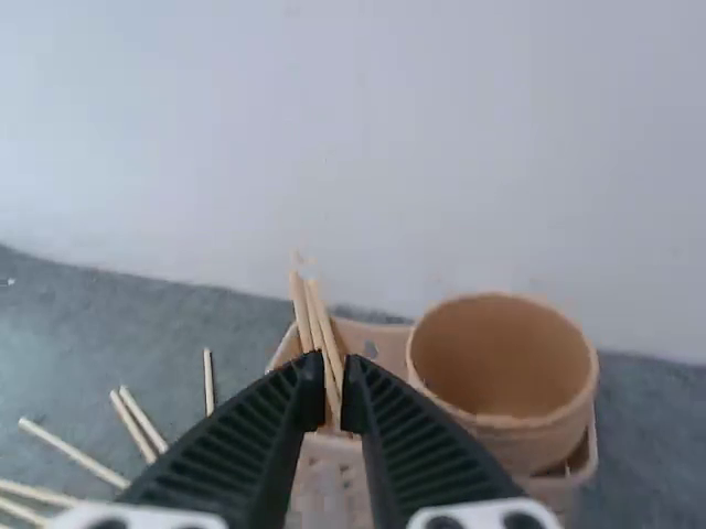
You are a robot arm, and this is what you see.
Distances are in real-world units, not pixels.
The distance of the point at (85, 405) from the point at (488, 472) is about 17.0 inches.
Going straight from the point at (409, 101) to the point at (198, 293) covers 12.0 inches.
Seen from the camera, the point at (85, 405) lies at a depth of 16.6 inches.
